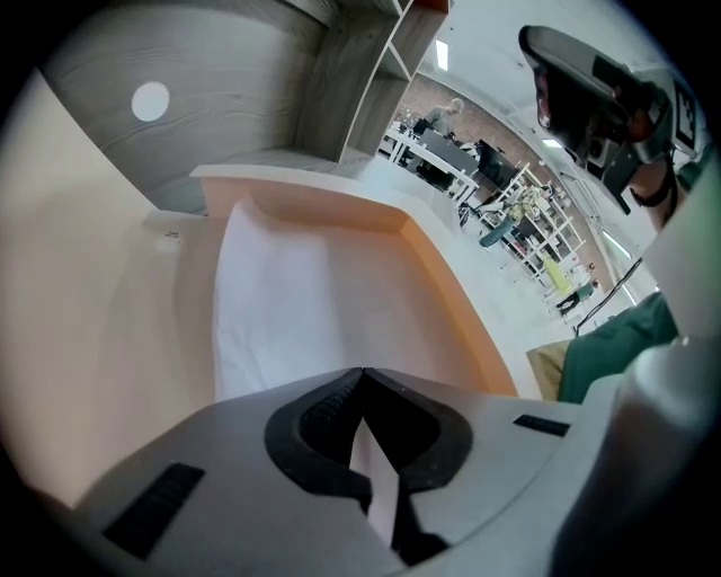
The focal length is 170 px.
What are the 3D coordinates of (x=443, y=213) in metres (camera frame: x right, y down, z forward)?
(0.205, -0.195, 0.392)

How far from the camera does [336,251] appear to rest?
0.16 metres

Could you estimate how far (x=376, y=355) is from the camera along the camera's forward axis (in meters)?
0.12

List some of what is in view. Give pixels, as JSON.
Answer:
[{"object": "open beige box", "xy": [445, 293]}]

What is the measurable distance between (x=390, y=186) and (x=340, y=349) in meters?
0.36

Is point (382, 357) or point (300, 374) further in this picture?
point (382, 357)

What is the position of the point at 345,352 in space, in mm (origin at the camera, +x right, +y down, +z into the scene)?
(-13, 45, 118)

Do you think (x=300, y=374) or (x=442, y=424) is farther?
(x=300, y=374)

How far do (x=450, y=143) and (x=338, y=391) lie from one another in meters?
2.78

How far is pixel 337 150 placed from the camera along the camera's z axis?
0.29m

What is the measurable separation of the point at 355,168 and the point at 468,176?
8.225ft

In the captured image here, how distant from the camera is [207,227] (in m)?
0.12

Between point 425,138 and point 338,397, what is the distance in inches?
110.83

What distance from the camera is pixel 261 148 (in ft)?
0.80

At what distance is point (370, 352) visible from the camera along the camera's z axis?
0.12m

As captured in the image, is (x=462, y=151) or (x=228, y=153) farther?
(x=462, y=151)

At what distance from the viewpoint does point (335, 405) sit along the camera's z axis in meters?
0.08

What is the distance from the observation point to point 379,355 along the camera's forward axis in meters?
0.13
